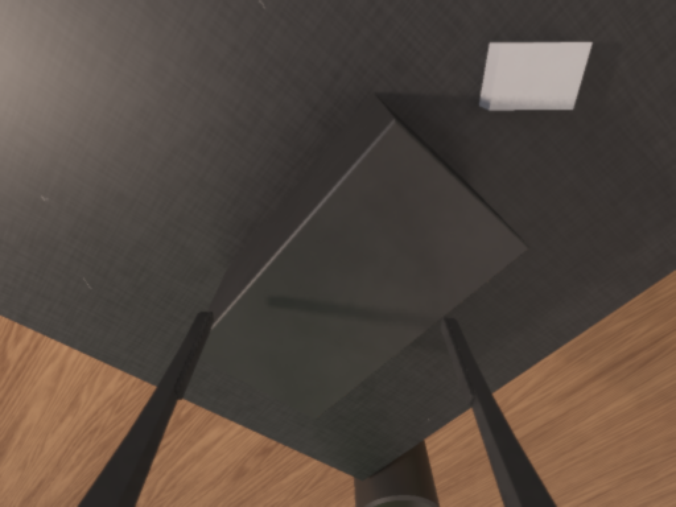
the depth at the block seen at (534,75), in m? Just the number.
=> 0.182
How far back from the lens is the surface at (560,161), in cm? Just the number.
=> 21.9
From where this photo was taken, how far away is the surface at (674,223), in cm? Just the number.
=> 24.1
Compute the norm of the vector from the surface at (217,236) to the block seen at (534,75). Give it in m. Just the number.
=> 0.200
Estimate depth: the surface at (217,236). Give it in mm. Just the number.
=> 240
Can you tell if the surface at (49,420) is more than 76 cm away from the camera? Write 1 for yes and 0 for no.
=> 1
